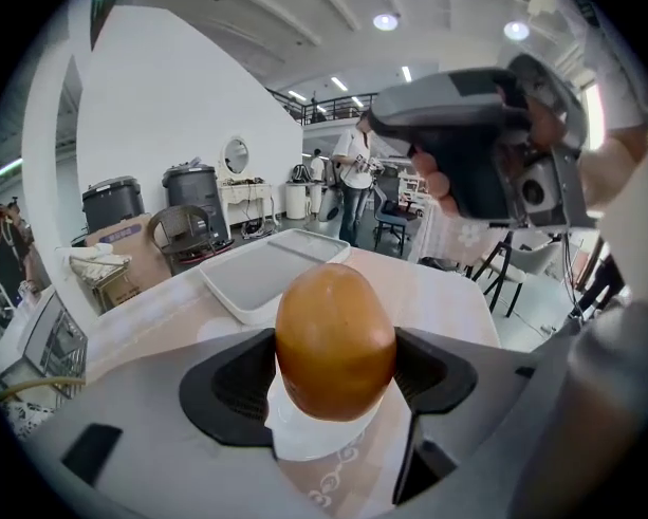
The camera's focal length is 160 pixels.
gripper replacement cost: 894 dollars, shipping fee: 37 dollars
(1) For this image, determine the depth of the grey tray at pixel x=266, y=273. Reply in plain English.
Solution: The camera is 0.31 meters from the grey tray at pixel x=266, y=273.
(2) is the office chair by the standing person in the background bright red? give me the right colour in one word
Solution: blue
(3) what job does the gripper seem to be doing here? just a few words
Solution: picking up a rounded brown bun-like item
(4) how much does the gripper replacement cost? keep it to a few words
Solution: 894 dollars
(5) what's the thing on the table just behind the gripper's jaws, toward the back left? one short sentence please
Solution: it's a shallow white rectangular tray.
